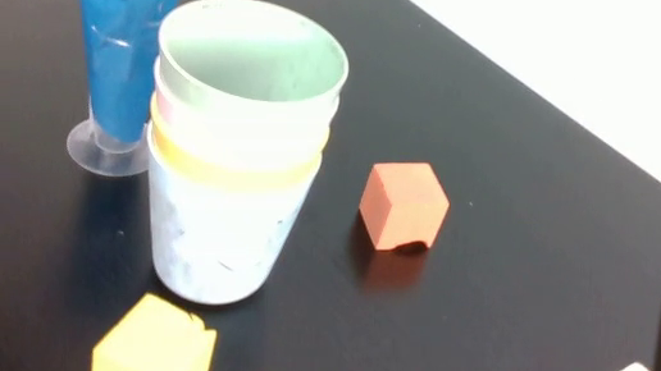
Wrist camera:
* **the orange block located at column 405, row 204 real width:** 5.4 centimeters
